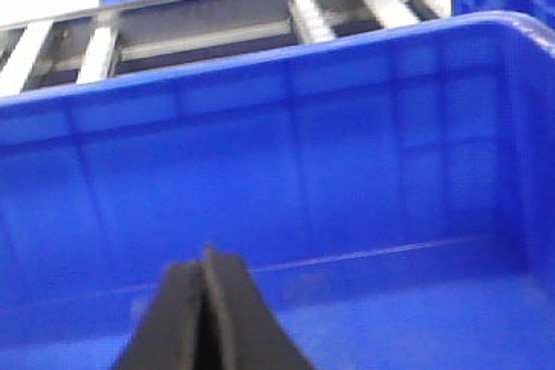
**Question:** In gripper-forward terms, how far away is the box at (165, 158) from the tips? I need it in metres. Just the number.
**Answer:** 0.338

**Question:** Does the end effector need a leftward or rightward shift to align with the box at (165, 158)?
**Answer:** left

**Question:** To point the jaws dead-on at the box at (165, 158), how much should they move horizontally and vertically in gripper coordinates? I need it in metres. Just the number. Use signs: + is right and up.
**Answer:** [-0.017, -0.125]

